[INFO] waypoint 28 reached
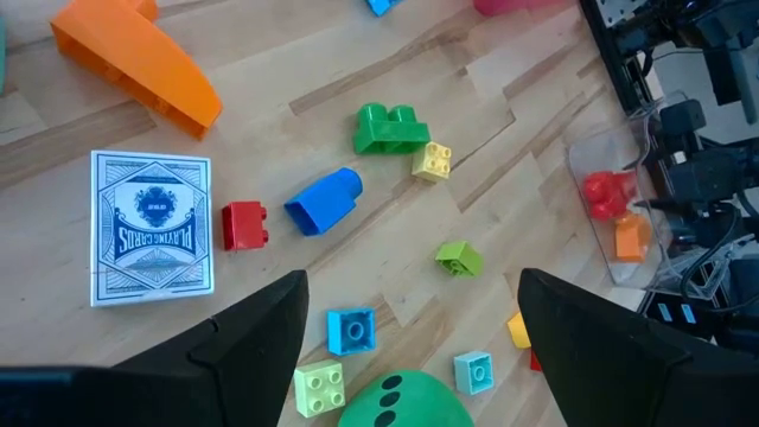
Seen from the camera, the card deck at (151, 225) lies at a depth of twenty-three centimetres.
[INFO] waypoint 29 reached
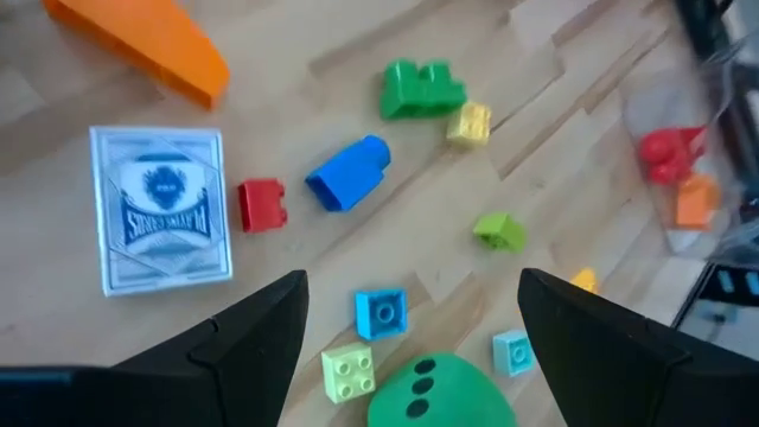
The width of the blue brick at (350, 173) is three centimetres.
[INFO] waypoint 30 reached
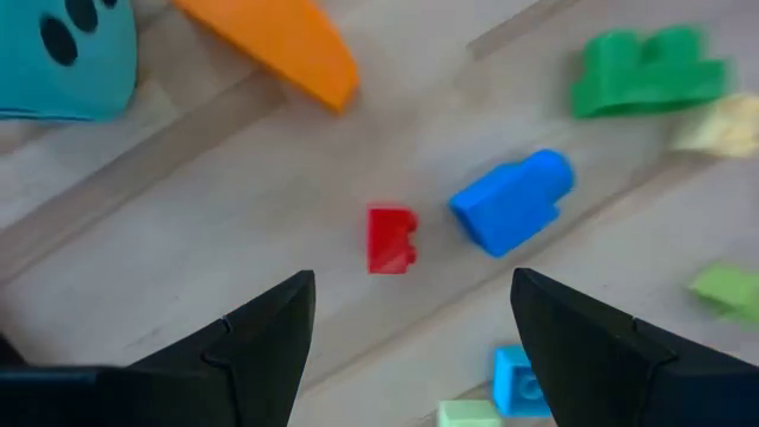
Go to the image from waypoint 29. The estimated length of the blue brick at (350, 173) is six centimetres.
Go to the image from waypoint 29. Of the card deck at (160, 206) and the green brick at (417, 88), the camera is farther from the green brick.
